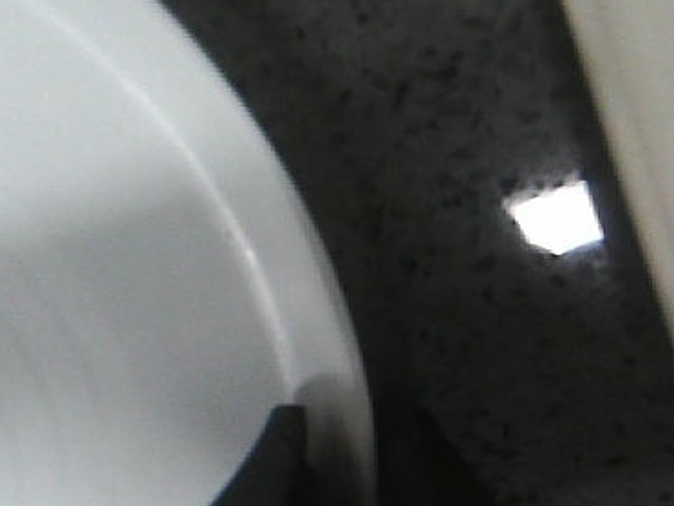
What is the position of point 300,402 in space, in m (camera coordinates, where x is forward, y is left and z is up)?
(0.121, 0.005, -0.020)

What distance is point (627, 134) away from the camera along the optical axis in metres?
0.109

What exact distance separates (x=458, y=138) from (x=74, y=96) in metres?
0.050

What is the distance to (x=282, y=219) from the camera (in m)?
0.117

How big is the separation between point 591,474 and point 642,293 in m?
0.026

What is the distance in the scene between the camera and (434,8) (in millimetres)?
109

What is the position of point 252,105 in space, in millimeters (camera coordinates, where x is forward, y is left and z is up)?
(114, 11, 19)

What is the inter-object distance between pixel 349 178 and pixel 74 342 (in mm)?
45

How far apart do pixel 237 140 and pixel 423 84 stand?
0.98 inches

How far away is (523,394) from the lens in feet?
0.390

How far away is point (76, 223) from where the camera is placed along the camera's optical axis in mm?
121

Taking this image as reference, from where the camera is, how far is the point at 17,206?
121mm

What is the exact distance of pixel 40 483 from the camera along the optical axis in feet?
0.423

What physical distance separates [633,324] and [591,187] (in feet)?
0.063

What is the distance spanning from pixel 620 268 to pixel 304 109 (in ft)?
0.149

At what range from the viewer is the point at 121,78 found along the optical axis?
4.56 inches

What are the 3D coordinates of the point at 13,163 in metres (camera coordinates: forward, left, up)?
(0.120, 0.043, 0.012)

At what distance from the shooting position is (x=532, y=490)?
0.121 metres
